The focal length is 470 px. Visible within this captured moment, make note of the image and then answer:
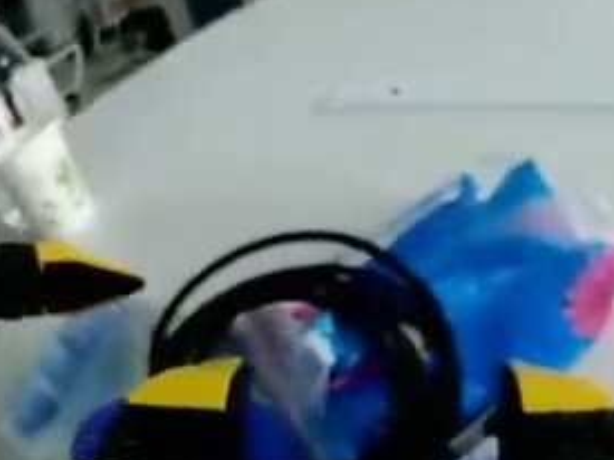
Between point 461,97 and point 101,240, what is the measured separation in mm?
275

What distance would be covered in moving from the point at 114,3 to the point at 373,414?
451.6 cm

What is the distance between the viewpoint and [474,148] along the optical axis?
260 millimetres

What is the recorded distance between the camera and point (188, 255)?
0.270 m

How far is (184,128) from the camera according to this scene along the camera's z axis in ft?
1.416

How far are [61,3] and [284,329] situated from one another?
5.485 m

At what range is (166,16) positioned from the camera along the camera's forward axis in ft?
12.159

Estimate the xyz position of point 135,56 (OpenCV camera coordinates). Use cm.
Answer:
(-157.7, -148.2, 384.0)

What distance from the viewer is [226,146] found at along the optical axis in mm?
370

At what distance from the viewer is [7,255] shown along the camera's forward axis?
16.5 centimetres

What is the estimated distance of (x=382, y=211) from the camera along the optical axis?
24.5cm

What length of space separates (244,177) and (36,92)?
73.05 inches

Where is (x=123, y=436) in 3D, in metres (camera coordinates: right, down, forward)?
(-0.036, 0.041, 0.081)

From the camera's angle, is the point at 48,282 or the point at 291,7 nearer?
the point at 48,282

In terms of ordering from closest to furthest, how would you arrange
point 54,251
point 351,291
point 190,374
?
point 190,374
point 351,291
point 54,251

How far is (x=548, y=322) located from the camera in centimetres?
14.8

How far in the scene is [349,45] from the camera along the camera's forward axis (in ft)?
1.554

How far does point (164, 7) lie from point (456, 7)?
3.843 m

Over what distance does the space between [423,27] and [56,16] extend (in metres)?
5.223

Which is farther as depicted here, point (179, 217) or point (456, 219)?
point (179, 217)

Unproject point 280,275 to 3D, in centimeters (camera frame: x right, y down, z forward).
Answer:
(-1.0, 1.7, 17.4)

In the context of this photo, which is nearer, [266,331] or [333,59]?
[266,331]

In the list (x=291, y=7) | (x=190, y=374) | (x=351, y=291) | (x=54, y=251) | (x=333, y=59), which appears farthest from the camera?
(x=291, y=7)
